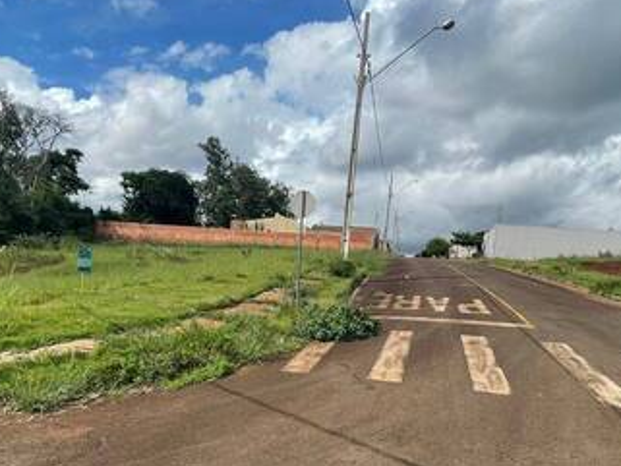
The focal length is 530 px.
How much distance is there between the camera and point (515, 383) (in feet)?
22.0

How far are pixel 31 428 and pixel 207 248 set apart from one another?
4498cm

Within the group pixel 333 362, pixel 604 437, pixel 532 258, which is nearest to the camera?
pixel 604 437

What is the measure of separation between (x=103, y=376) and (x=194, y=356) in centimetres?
134

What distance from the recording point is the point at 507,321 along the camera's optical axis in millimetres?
12583

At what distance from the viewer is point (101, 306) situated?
37.6 feet

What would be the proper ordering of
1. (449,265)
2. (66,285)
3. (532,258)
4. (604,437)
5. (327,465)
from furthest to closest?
(532,258) > (449,265) > (66,285) > (604,437) > (327,465)

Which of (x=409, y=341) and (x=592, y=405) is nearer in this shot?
(x=592, y=405)

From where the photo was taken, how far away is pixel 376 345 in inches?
358

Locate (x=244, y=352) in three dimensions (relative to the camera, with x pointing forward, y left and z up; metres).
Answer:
(7.77, 0.99, -1.83)

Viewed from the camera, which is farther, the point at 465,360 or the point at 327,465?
the point at 465,360

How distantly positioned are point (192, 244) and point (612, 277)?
38.8m

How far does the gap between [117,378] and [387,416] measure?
336 cm

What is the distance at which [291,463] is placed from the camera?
159 inches

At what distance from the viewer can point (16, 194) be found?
55.7m

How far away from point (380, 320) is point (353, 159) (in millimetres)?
9952

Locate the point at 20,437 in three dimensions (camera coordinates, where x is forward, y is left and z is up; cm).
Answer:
(447, 258, -183)

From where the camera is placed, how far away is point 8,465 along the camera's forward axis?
153 inches

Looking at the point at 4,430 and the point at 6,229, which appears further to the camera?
the point at 6,229

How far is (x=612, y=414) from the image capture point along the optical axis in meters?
5.53

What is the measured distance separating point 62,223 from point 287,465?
191ft

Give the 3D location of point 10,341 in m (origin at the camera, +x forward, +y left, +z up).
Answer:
(7.80, 4.51, -1.66)

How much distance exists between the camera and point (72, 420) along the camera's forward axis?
5000mm
